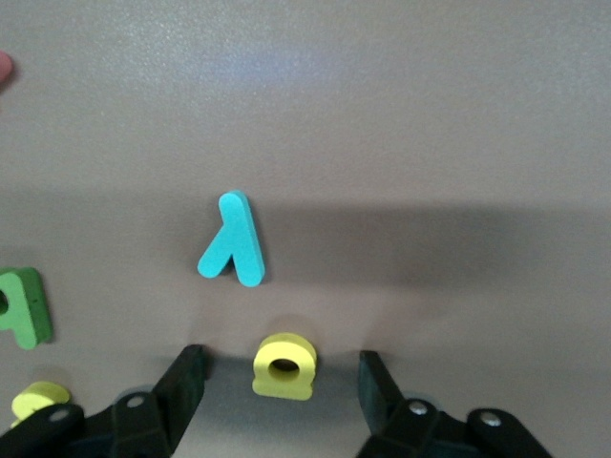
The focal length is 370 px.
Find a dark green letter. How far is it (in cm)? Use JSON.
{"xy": [20, 304], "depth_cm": 14.2}
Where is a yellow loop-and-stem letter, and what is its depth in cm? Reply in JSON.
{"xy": [284, 364], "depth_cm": 15.1}
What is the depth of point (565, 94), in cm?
12.3
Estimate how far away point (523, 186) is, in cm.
13.0
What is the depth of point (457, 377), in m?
0.148
